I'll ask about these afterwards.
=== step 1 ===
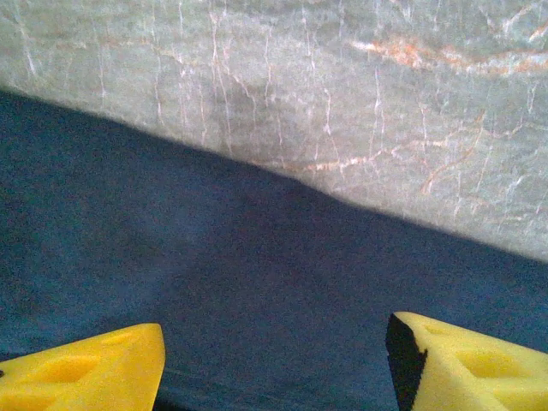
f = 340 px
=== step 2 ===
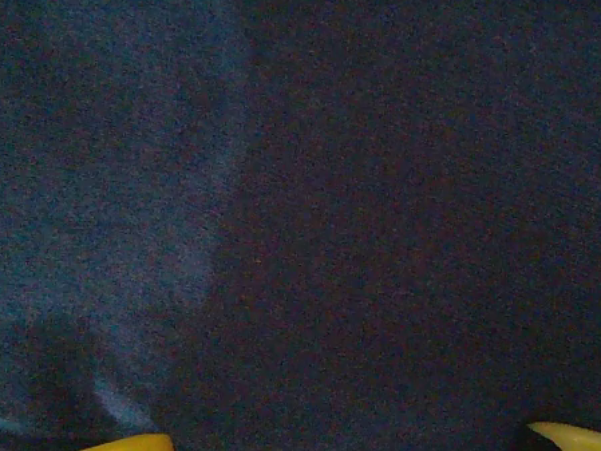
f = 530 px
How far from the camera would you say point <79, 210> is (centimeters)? about 8.8 cm
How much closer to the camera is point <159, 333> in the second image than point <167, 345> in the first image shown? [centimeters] 7.9 cm
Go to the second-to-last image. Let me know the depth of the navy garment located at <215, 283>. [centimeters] about 16.5 cm
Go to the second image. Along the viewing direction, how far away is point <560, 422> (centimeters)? about 8.4 cm
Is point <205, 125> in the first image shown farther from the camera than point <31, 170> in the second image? yes
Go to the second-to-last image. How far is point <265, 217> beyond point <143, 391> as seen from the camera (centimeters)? about 7.7 cm
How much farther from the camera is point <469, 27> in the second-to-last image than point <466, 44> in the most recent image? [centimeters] 7.3 cm
